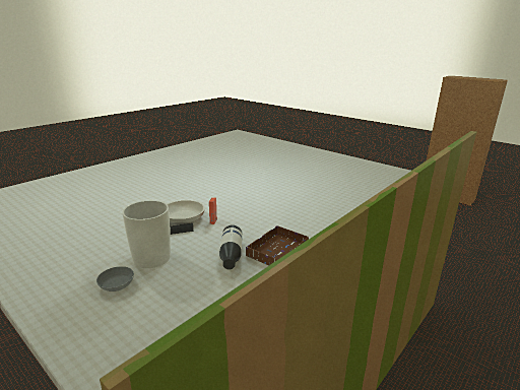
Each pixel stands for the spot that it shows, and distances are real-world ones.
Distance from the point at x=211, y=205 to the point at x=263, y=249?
21.8 centimetres

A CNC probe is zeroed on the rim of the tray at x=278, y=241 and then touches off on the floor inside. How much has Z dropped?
2.6 centimetres

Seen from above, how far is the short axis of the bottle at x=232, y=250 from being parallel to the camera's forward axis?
89 degrees

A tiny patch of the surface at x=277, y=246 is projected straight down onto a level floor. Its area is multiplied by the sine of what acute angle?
90 degrees

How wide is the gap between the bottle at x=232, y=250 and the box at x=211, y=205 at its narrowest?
10.8 centimetres

